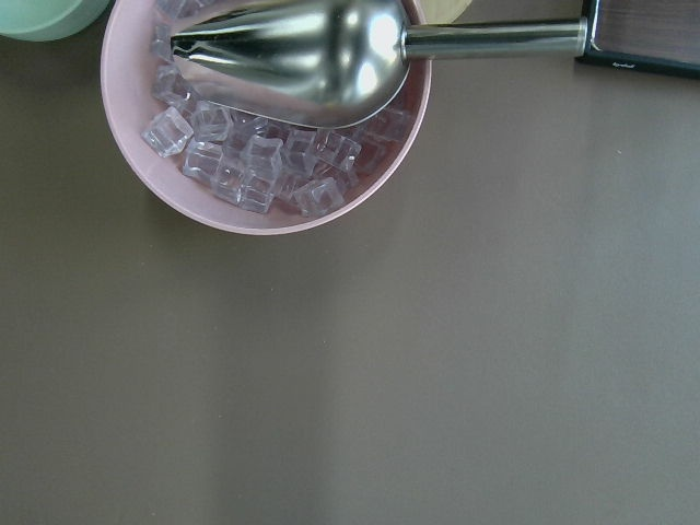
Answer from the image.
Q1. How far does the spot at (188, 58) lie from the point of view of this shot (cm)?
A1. 30.2 cm

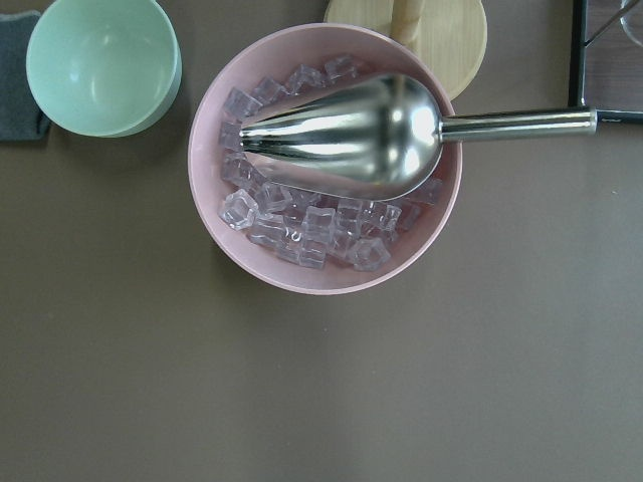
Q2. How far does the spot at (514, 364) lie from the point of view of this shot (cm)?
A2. 41.6 cm

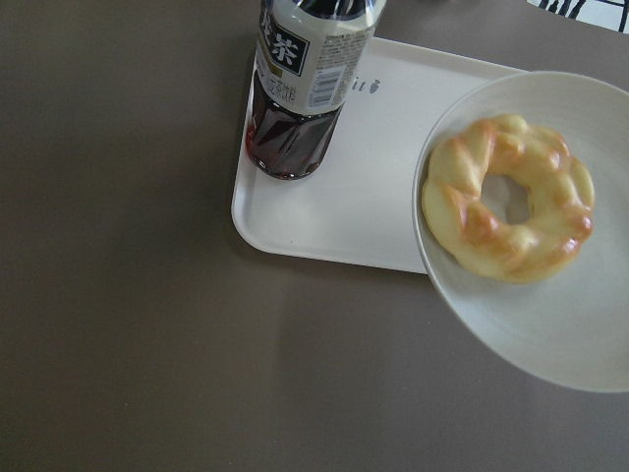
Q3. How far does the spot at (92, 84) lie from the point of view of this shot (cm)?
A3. 37.5 cm

